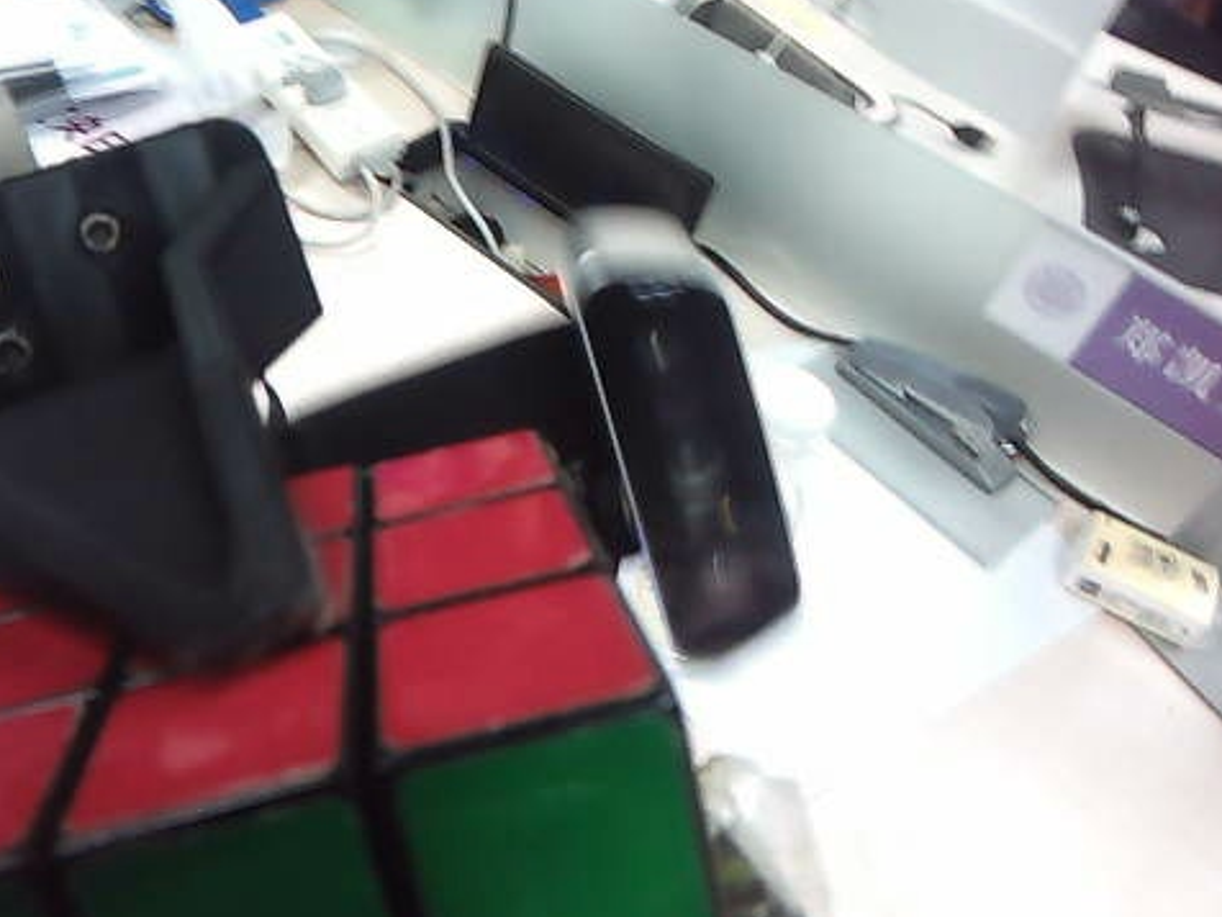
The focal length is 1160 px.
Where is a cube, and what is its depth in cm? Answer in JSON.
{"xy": [214, 854], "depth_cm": 7.1}
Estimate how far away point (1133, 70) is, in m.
1.00
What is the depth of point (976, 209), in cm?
75.2
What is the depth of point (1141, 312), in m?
0.70
